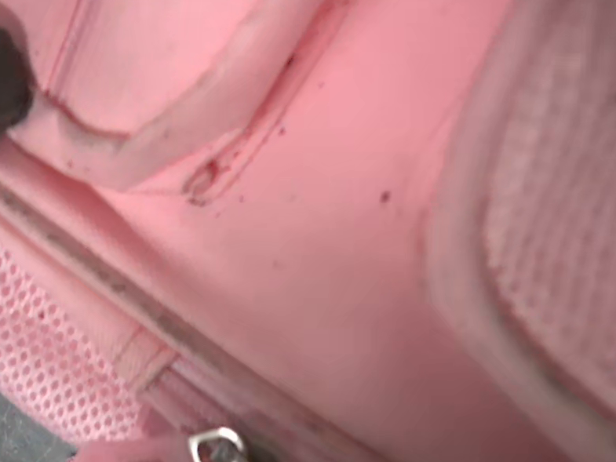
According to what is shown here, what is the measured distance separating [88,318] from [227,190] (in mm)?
37

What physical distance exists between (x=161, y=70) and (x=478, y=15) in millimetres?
45

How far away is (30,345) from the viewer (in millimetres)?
108

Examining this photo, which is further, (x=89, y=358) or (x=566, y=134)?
(x=89, y=358)

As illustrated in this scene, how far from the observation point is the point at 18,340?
10.8cm

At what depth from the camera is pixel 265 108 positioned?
91 mm

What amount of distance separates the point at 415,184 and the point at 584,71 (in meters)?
0.02

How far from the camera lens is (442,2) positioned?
0.279 ft

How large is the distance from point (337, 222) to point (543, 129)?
0.03 meters

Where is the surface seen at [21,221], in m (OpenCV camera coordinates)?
(-0.052, -0.002, 0.089)

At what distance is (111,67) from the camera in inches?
3.52

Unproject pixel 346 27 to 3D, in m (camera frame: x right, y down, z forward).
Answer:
(0.004, -0.028, 0.089)

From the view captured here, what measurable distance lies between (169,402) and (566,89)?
7.4cm

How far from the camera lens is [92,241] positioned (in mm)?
94

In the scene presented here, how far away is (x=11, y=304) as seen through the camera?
10.6 cm

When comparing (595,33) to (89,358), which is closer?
(595,33)

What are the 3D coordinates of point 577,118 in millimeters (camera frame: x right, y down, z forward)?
(29, -11, 76)

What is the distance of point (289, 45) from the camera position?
0.09m

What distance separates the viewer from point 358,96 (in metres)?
0.09
